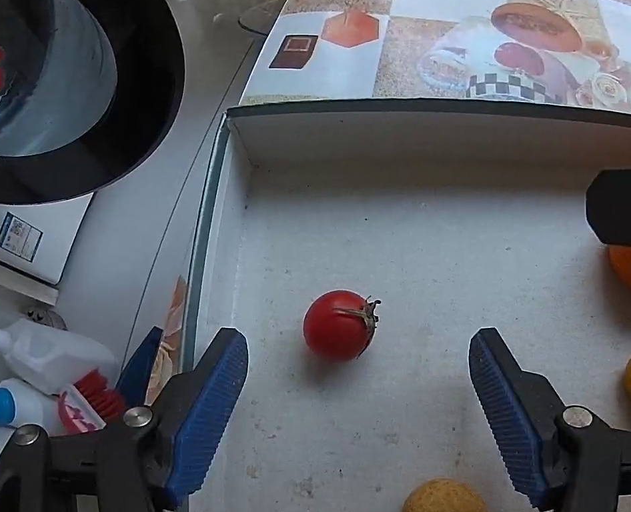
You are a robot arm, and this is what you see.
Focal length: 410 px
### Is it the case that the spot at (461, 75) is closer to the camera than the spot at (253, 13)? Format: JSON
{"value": true}

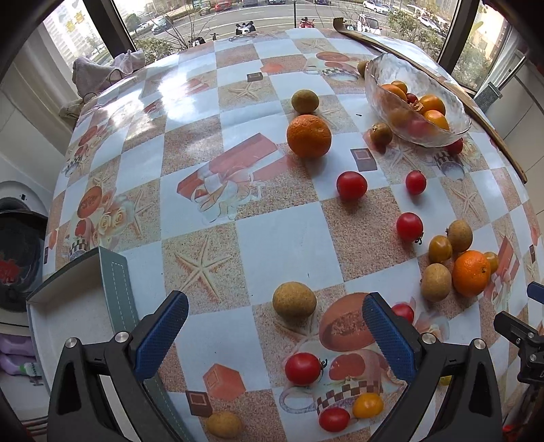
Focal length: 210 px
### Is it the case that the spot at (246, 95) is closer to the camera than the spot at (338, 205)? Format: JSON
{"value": false}

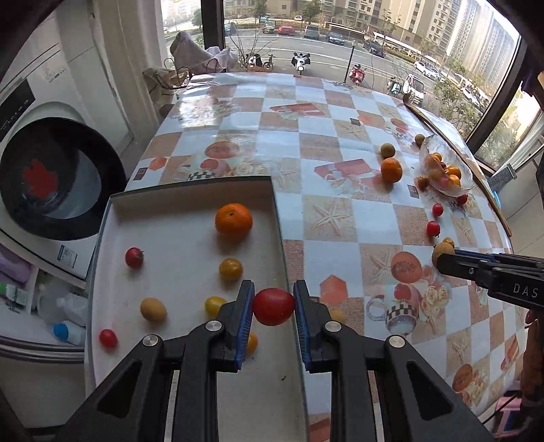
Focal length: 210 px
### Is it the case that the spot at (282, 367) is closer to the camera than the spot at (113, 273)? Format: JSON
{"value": true}

